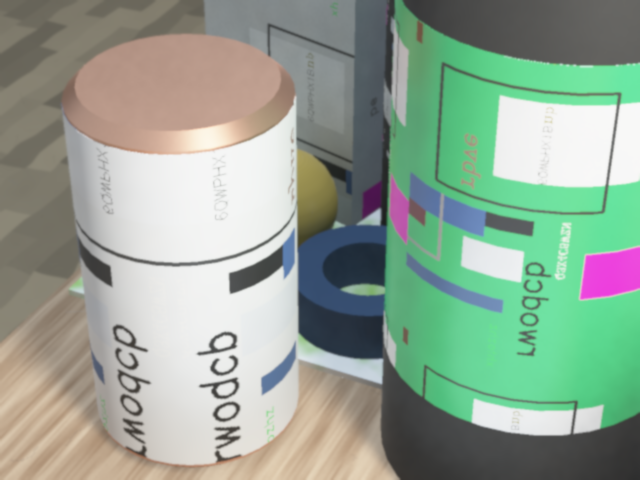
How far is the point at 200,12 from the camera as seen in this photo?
2403 millimetres

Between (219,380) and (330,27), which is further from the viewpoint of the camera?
(330,27)

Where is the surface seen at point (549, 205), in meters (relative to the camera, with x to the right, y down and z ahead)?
(0.057, -0.009, 0.343)

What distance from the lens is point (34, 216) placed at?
187.3 centimetres

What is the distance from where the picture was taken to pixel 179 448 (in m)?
0.425

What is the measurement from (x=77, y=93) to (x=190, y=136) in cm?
3.9

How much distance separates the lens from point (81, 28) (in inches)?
92.52

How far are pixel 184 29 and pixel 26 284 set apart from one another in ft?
2.442

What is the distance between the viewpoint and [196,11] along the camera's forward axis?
240.6 cm

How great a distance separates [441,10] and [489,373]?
10.4 centimetres

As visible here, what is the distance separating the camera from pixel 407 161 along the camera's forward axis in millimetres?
366

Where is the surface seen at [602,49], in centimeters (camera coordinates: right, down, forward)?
(6.5, -4.4, 31.8)

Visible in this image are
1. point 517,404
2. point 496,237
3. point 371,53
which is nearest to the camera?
point 496,237

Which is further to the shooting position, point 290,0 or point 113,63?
point 290,0

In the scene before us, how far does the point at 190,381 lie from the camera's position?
0.410 meters

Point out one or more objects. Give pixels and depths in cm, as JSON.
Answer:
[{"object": "can", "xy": [187, 244], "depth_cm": 38.2}]

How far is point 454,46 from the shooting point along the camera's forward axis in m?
0.332
